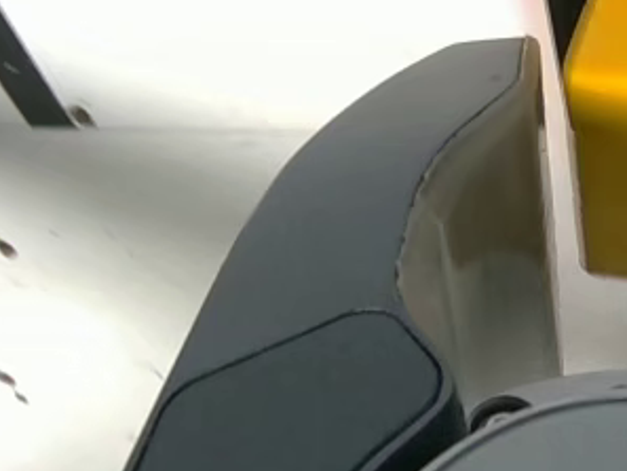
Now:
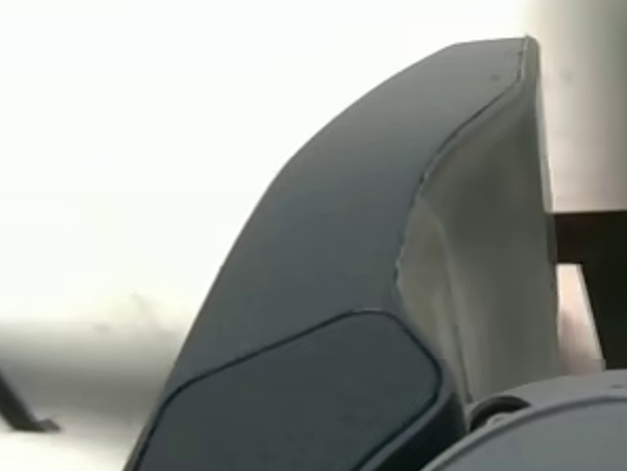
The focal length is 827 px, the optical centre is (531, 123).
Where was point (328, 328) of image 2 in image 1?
on the gripper
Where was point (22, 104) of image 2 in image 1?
out of view
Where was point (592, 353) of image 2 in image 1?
out of view
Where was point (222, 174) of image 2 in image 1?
out of view
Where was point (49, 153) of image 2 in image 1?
out of view
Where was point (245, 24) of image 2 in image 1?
out of view
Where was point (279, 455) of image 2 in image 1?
on the gripper
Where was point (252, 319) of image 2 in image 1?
on the gripper
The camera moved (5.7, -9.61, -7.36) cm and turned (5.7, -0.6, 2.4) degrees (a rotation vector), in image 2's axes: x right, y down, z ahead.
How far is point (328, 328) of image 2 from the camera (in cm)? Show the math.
Same point in image 1: it moves with the camera, so can't triangulate
Depth ≈ 7.4 cm
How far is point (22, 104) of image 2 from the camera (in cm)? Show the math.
Same point in image 1: out of view, so can't triangulate
Depth ≈ 24.2 cm
